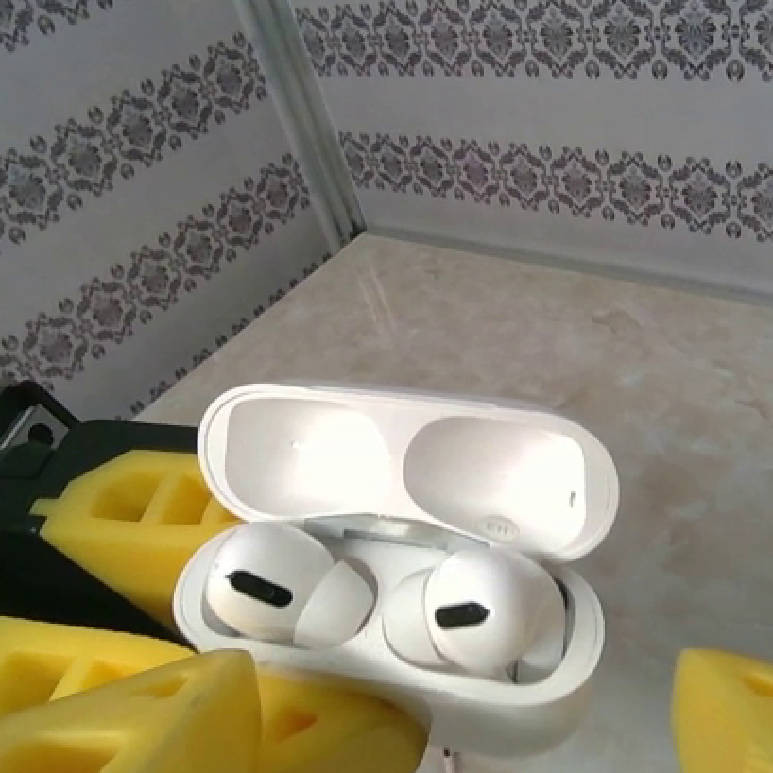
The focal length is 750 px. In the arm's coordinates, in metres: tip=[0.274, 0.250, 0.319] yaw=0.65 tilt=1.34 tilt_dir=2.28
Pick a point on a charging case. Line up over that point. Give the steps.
Charging case: at (407, 450)
Where the gripper would land: (466, 685)
Offset right in the image ≈ -0.004 m
Offset up in the image ≈ 0.027 m
Image right, in the arm's axes = (cos(yaw), sin(yaw)) = (cos(0.65), sin(0.65)) = (0.796, 0.605)
Image up, in the arm's axes = (-sin(yaw), cos(yaw)) = (-0.605, 0.796)
Move = offset right * image right + offset up * image up = -0.004 * (0.796, 0.605) + 0.027 * (-0.605, 0.796) = (-0.020, 0.019) m
Goal = tip + move = (0.274, 0.250) + (-0.020, 0.019) = (0.254, 0.269) m
Distance to move = sqrt((-0.020)^2 + 0.019^2) = 0.028 m
Lined up already (within 0.02 m)? 0.028 >= 0.02, so no
